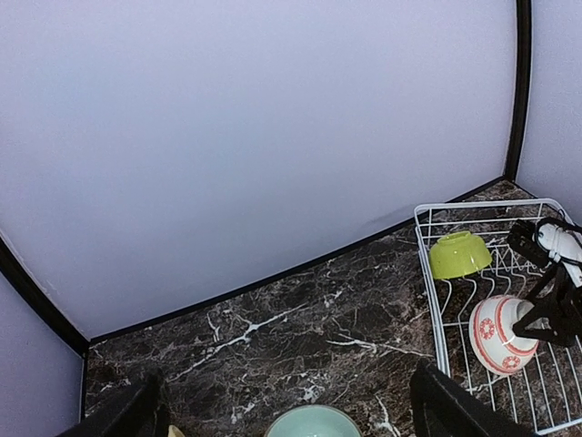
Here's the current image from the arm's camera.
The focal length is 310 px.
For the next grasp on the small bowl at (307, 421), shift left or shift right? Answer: right
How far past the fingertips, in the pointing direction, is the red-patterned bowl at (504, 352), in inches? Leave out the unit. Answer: 5.2
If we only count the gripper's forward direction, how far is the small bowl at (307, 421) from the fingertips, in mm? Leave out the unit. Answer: 137
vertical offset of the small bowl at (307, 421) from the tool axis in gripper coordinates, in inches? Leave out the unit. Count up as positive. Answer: -10.7
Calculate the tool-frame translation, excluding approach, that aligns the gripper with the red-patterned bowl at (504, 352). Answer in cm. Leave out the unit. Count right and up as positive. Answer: (+25.8, -17.1)
